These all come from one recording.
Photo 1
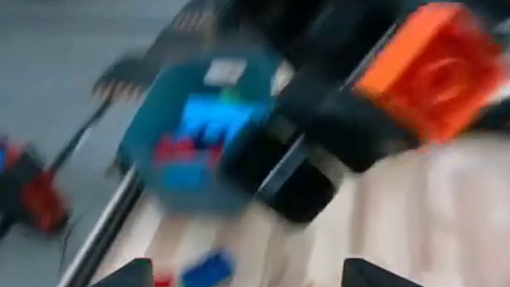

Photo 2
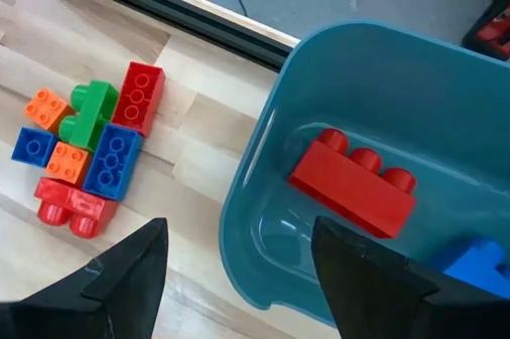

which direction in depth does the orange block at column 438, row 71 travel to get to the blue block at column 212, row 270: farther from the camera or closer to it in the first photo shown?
farther
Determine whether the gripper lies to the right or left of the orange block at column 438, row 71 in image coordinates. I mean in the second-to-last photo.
left
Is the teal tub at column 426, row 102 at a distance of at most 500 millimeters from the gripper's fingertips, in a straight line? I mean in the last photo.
yes
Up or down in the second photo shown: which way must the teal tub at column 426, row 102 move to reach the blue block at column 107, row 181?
down
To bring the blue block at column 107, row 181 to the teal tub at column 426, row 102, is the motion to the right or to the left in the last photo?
right
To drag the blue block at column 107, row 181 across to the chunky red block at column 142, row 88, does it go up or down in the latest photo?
up
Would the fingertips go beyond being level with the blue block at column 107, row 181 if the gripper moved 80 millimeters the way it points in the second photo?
no
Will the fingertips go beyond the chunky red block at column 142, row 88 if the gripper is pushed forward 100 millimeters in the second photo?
no
